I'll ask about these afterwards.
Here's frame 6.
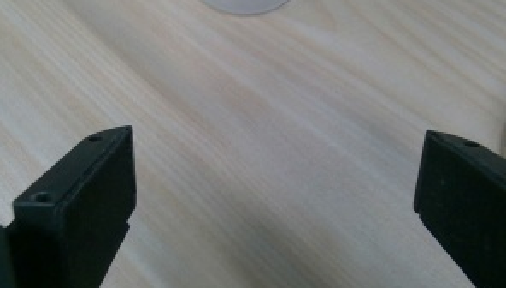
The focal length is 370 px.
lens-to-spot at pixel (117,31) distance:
6.5 inches
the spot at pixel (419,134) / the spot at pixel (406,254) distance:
1.9 inches
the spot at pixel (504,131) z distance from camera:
6.2 inches
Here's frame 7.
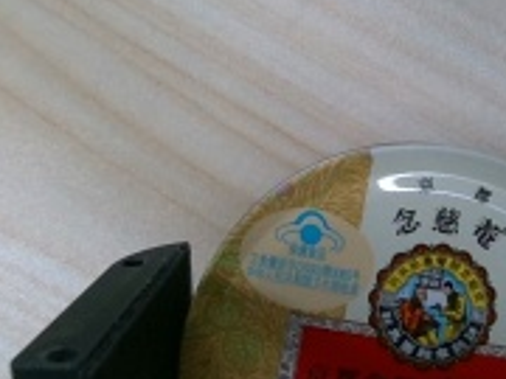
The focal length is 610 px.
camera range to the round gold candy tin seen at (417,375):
3.0 inches
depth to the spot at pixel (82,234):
5.0 inches
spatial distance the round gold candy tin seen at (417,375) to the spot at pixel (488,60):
2.7 inches
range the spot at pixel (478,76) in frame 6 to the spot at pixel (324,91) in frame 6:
2.7 inches
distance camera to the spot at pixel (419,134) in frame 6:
6.1 inches
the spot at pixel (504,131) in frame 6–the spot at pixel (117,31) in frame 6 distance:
6.8 inches
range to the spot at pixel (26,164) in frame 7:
5.1 inches
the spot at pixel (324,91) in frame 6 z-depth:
6.3 inches
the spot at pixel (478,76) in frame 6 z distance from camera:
6.5 inches
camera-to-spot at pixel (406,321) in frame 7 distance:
3.0 inches
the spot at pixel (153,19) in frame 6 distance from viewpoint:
6.6 inches
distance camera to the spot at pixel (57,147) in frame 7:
5.1 inches
